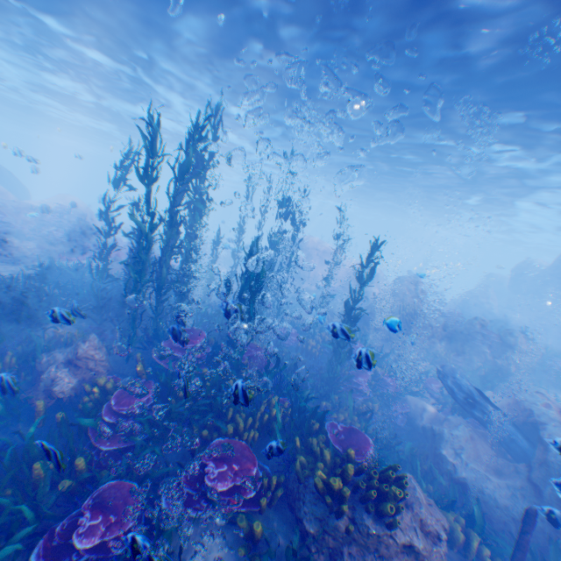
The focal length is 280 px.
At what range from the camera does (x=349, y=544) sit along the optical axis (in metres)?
4.96

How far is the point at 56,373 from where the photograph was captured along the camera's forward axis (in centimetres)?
713

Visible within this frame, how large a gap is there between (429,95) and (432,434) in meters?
13.7

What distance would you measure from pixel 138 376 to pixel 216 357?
2.29 meters

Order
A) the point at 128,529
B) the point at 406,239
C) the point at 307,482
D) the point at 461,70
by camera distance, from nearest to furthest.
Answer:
the point at 128,529 → the point at 307,482 → the point at 461,70 → the point at 406,239

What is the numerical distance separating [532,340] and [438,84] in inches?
537

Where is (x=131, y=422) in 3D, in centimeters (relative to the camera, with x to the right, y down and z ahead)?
(-327, 314, 618)

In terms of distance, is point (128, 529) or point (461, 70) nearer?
point (128, 529)

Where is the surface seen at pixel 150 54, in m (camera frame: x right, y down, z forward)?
(-6.74, -11.69, 14.53)

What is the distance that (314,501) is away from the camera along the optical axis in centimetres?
515

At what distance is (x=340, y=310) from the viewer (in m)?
18.2

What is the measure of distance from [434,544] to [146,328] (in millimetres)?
8928

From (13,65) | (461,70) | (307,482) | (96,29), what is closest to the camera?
(307,482)

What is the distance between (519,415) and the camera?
998 cm

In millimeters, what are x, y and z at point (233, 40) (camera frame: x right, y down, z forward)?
(-1961, -10023, 11727)

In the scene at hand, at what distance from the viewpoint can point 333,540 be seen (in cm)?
499

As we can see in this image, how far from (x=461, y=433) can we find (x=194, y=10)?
1753cm

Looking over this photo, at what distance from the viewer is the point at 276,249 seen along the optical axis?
13227mm

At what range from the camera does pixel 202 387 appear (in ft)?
23.5

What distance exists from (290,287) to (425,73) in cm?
1658

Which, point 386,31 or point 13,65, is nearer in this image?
point 386,31

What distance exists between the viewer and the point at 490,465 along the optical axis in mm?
8508

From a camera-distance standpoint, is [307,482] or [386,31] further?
[386,31]
